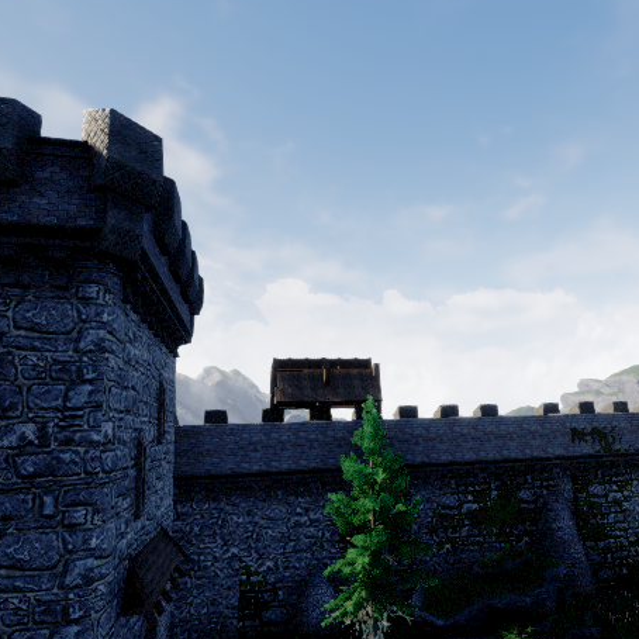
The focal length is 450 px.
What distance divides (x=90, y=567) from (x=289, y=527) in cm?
1516

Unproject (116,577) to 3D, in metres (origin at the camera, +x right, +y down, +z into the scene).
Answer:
(-4.81, 6.21, 10.54)

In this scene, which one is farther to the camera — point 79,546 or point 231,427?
point 231,427

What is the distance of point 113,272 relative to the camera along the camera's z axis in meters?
11.3

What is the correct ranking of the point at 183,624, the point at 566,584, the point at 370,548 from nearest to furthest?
1. the point at 370,548
2. the point at 183,624
3. the point at 566,584

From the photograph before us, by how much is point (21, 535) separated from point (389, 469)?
11.5m

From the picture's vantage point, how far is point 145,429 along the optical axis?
45.8 feet

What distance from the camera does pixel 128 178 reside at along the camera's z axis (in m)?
11.1

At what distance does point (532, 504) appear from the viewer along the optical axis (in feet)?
82.8

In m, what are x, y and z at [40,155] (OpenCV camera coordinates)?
(-6.20, -3.57, 11.03)

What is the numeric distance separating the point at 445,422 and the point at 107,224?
2060cm

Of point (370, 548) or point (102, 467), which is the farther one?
point (370, 548)

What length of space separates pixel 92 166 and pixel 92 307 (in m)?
3.19

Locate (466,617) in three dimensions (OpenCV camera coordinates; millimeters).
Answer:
(6352, 12869, 17769)

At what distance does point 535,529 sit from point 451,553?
18.3 ft

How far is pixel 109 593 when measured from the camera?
9984 mm

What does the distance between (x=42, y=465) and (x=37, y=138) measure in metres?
7.29

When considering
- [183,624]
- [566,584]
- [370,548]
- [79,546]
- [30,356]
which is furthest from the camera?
[566,584]

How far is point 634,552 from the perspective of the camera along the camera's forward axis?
25.4 metres

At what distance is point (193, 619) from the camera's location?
69.9ft

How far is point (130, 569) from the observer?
1148 cm

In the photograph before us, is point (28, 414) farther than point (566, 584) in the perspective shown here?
No

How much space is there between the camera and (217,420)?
27.7 m
